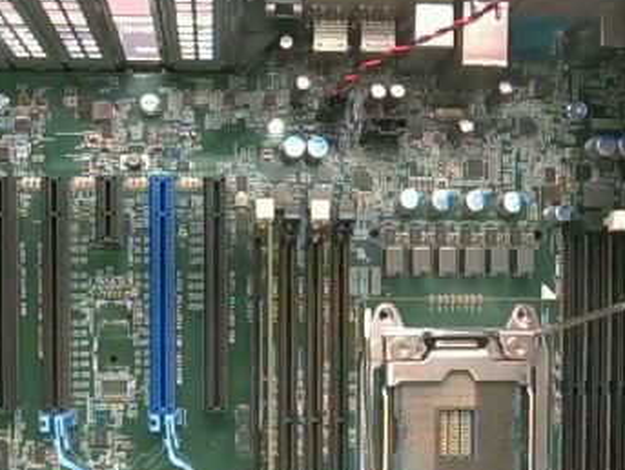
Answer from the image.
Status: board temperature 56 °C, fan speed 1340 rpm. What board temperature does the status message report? The board temperature is reported as 56 °C.
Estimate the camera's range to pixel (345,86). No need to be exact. 27 cm
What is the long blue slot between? The long blue slot is between black slots on the circuit board.
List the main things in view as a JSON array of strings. ["motherboard", "processor socket", "expansion slots", "memory slots", "capacitors", "twisted red and black wire", "metal ports"]
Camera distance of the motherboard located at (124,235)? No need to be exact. 28 cm
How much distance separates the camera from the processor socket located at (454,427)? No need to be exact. 29 cm
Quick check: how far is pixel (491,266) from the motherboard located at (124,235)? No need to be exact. 14 cm
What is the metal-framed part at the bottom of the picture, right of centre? A processor socket
